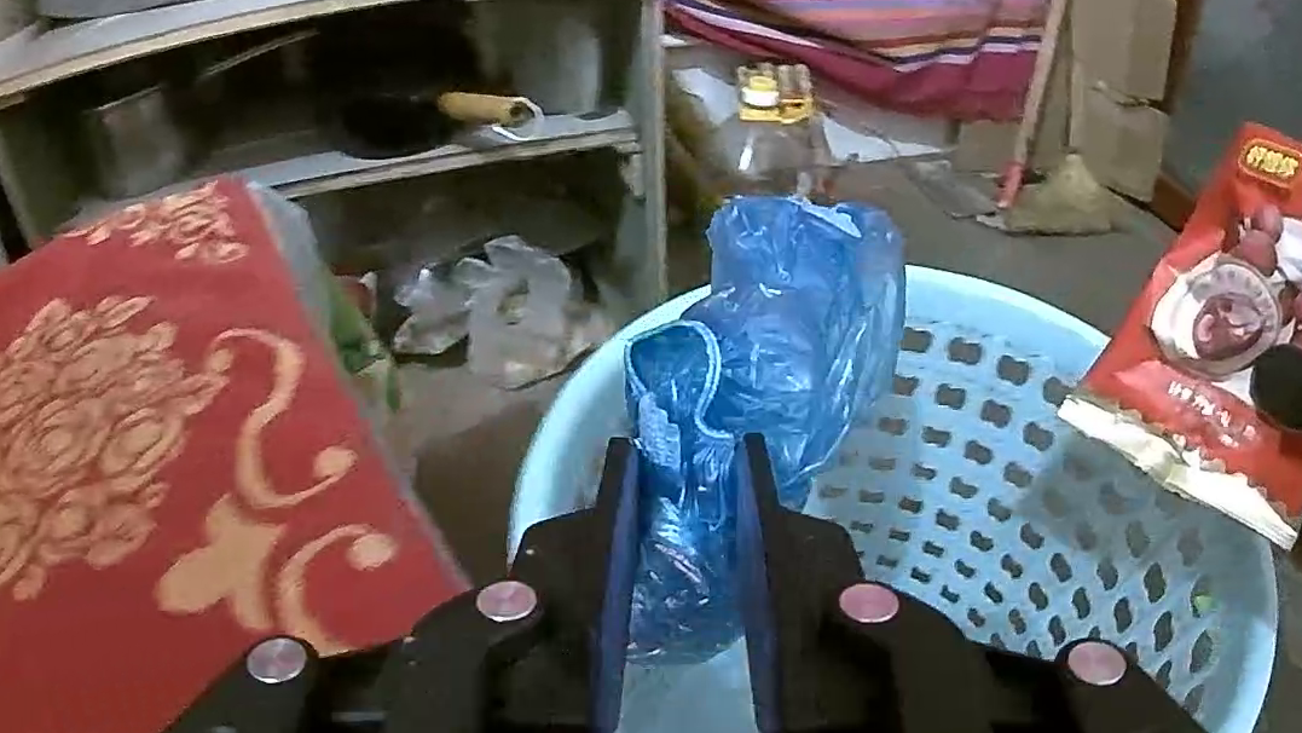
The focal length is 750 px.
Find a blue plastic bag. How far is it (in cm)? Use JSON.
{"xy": [786, 351], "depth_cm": 13.9}
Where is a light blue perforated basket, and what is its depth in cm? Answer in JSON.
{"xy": [973, 503], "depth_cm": 33.3}
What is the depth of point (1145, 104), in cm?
135.7
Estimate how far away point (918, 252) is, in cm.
129.2
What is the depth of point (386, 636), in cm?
17.9
